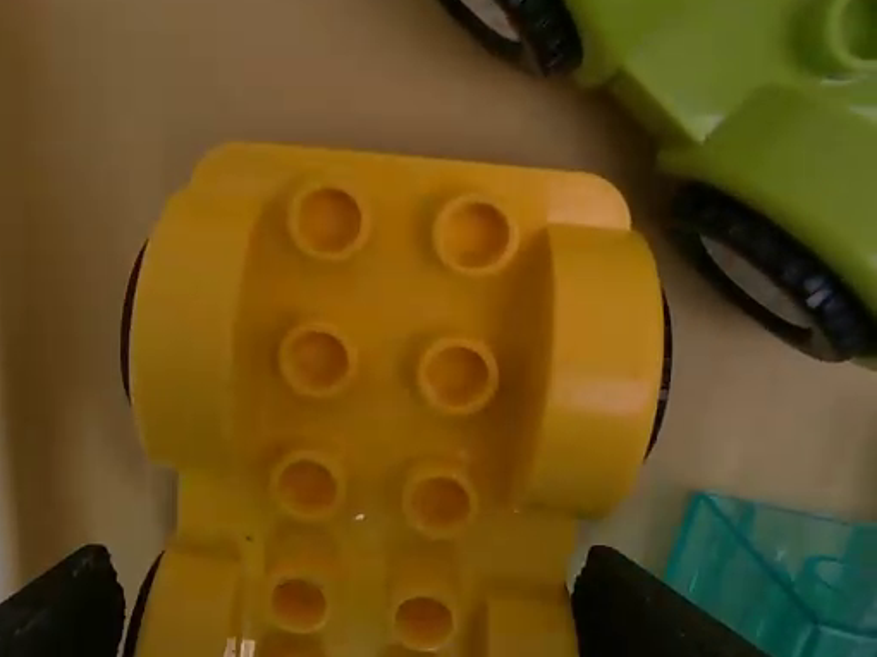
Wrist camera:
The distance between the camera and the teal brick located at x=783, y=582 comes out to 3.6in.
Relative to the end effector, the teal brick located at x=783, y=582 falls on the right.
